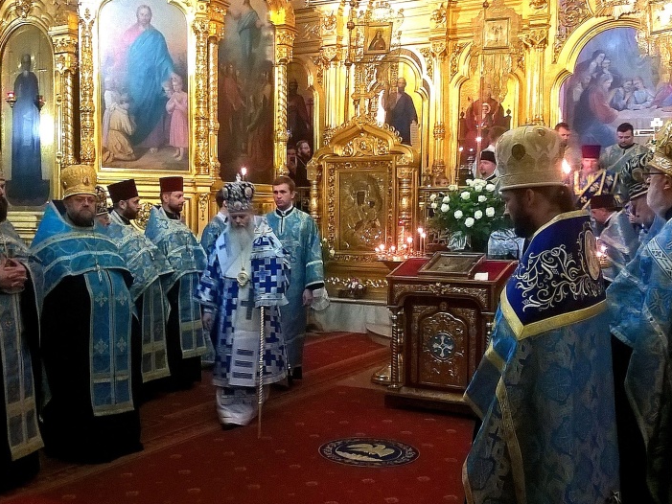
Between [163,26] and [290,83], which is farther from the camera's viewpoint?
[290,83]

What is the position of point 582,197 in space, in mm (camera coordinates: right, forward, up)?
(2841, 8596, 625)

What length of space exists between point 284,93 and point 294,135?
972 millimetres

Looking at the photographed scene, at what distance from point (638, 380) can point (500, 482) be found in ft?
2.84

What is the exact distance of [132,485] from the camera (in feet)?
14.6

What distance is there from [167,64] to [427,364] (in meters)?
6.39

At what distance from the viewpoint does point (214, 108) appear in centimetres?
1071

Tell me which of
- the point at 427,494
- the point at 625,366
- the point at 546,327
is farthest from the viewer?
the point at 427,494

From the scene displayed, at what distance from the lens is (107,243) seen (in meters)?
5.19

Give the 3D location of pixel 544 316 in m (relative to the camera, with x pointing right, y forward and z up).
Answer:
(0.69, 2.46, -0.21)

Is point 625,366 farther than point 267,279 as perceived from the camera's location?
No

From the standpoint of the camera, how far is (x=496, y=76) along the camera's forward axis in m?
10.3

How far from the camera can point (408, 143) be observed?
1164 centimetres

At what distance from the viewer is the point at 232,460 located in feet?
16.1

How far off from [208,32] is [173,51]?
56 cm

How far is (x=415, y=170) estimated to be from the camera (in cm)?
1080

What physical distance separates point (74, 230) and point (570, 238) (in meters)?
3.62

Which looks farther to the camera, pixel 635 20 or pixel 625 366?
pixel 635 20

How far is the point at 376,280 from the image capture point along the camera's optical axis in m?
11.1

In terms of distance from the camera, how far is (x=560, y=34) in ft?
34.1

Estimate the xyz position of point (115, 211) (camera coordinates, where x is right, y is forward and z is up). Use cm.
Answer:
(-209, 707, 39)

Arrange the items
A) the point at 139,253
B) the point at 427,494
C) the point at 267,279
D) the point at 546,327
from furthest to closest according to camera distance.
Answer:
the point at 139,253 > the point at 267,279 > the point at 427,494 > the point at 546,327

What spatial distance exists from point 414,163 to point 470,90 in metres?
1.48
